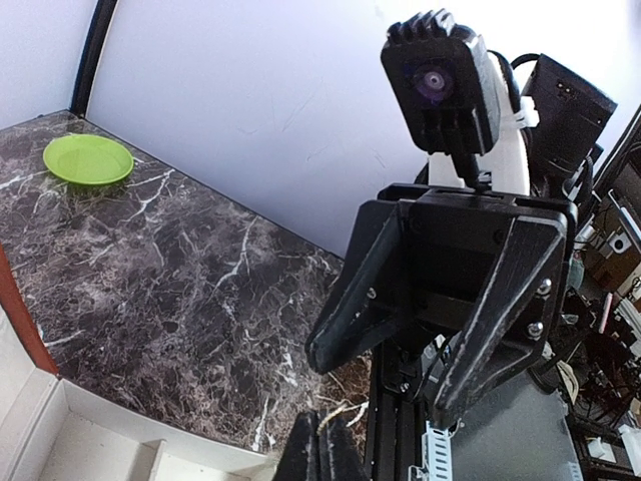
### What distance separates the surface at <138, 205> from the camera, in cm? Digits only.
45.0

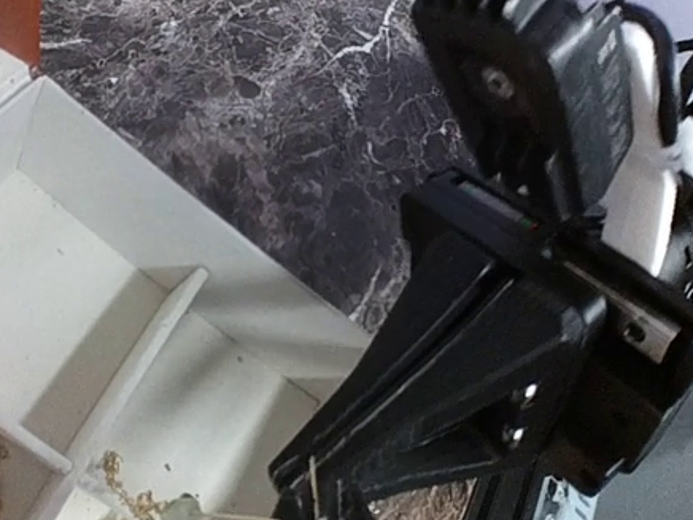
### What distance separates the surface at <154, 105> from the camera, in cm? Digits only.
24.4

